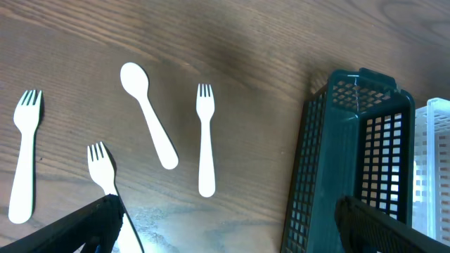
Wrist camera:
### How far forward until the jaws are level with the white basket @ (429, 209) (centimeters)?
16.7 centimeters.

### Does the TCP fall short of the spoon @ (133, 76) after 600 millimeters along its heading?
Nope.

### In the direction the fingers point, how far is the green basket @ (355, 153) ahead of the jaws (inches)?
9.3 inches.

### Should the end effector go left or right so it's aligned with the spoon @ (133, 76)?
Left.

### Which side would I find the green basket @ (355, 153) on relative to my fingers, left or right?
Right.

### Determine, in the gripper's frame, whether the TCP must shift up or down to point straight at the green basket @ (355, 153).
Down.

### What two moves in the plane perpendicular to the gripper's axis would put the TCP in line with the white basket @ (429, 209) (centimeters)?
28.8 centimeters to the right and 17.5 centimeters down.

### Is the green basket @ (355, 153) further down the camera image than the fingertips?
Nope.

